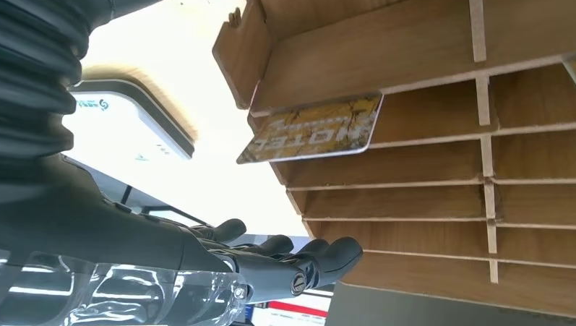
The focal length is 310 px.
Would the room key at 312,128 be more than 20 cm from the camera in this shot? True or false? False.
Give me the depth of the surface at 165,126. The surface at 165,126 sits about 29.9 cm away.
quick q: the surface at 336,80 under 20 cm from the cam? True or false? True.
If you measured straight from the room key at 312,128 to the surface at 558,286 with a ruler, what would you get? approx 15.1 cm
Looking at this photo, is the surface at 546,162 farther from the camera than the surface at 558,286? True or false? False.
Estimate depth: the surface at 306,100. It's about 13.4 cm away.
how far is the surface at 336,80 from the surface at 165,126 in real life Roughly 21.8 cm.
